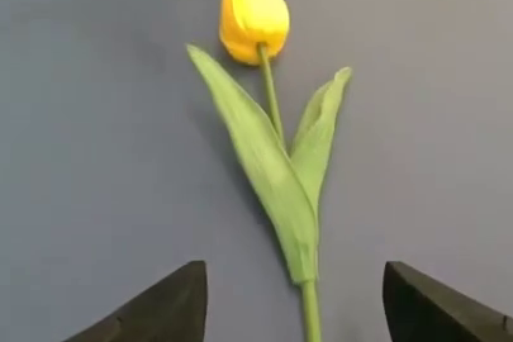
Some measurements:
**How far away from the fingertips is the green tulip stem seen at column 262, row 46 (mm)? Format: JSON**
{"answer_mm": 126}

**what correction lines the end effector up with the yellow tulip seen at column 255, row 18? horizontal and vertical
Answer in mm. Format: JSON Count left and down as positive.**
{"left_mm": 13, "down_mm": -72}

**Tell me the distance from the viewpoint to the leaf seen at column 260, row 151. Answer in mm. Format: JSON**
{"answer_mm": 159}

**left or right of the jaws: the leaf seen at column 260, row 151
Format: JSON**
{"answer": "left"}

**how far ahead of the gripper tips is the yellow tulip seen at column 255, row 18 along its axis
Answer in mm. Format: JSON**
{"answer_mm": 107}

